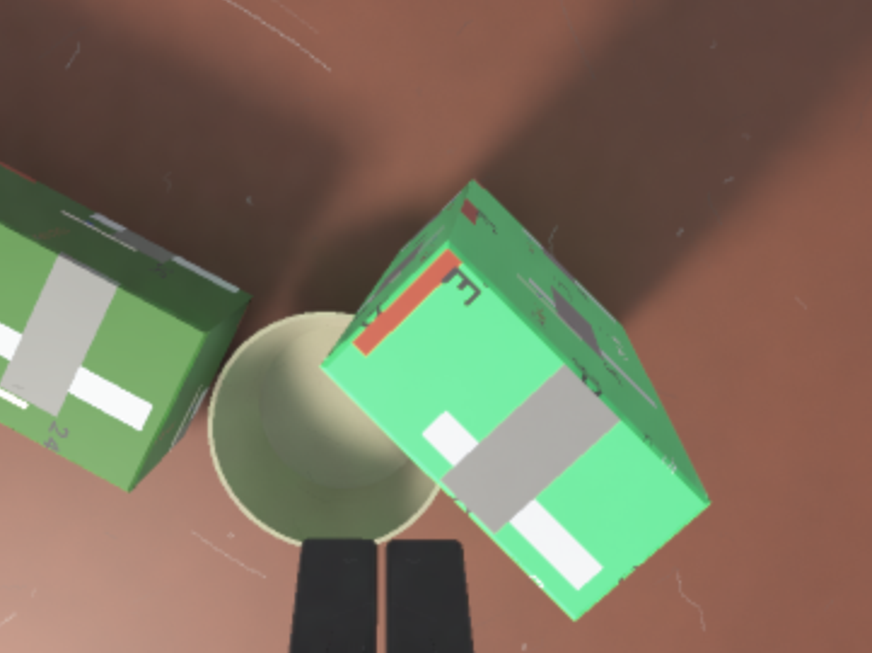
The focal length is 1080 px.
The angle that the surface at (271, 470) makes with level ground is 68°.
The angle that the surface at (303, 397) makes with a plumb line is 90°.
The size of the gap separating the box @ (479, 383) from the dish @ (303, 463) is 0.011 metres.
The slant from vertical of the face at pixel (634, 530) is 90°.
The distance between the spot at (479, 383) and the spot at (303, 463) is 0.148 metres.
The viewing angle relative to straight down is 13°.
